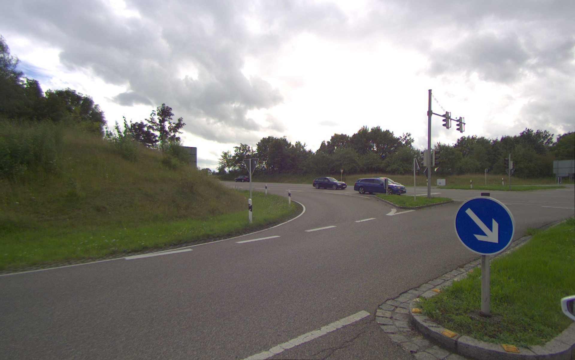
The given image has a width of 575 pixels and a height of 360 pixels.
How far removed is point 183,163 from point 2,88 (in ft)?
41.4

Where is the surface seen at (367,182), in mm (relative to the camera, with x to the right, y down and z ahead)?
(7261, 15, 27652)

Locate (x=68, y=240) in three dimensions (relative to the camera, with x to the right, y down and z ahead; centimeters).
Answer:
(-627, 158, 837)

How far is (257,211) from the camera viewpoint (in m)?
15.1

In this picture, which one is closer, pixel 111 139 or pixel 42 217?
pixel 42 217

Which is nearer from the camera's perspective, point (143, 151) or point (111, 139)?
point (111, 139)

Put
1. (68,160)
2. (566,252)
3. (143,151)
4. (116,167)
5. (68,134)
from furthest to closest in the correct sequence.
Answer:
1. (143,151)
2. (68,134)
3. (116,167)
4. (68,160)
5. (566,252)

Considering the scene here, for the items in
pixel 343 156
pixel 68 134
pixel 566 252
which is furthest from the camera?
pixel 343 156

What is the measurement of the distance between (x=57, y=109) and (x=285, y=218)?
810 inches

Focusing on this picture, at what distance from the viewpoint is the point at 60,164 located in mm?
12365

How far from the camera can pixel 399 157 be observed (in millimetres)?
61395

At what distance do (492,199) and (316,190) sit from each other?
2725 cm

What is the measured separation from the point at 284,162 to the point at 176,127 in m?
43.0

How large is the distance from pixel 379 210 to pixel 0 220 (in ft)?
48.0

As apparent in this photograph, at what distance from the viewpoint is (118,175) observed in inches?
544

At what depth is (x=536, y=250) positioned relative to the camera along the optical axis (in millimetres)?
5670

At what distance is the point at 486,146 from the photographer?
6931 centimetres

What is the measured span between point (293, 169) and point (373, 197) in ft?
164

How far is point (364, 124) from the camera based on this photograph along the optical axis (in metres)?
78.2

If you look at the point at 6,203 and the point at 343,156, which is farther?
the point at 343,156

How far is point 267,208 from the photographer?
665 inches

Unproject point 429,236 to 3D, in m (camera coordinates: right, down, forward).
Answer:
(3.99, 1.48, 8.44)

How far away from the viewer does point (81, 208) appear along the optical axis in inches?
417
